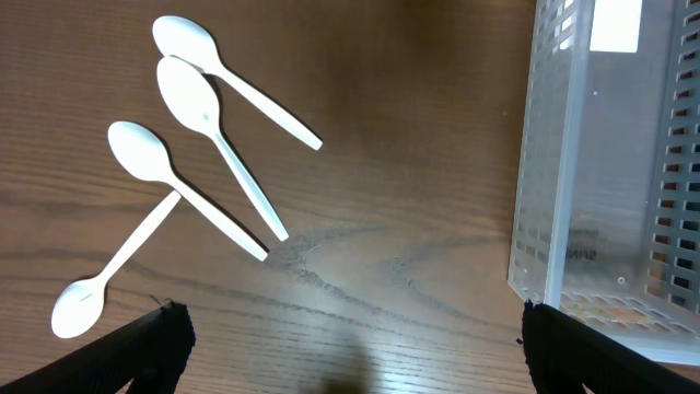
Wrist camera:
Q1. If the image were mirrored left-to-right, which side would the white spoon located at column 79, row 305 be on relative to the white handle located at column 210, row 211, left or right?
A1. right

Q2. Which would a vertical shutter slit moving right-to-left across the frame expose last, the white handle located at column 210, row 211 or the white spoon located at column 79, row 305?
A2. the white spoon

